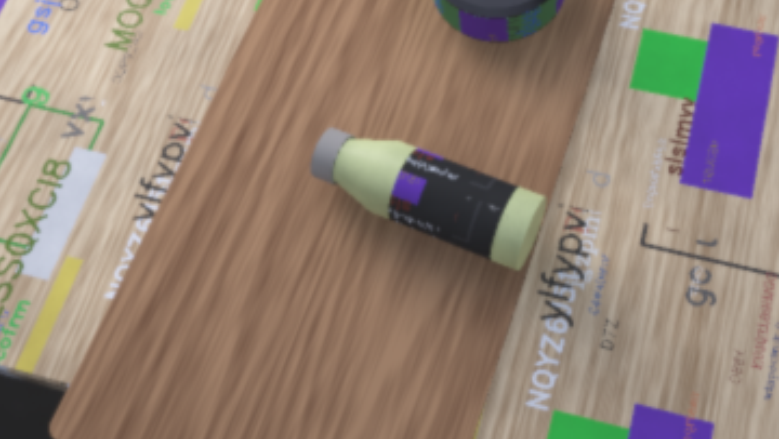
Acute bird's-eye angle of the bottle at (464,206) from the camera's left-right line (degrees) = 26°
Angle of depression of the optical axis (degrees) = 66°
